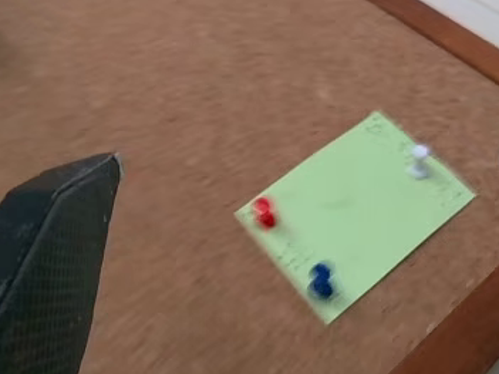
Q: Any idea how wide the pinned green note is?
A: Around 7.0 centimetres.
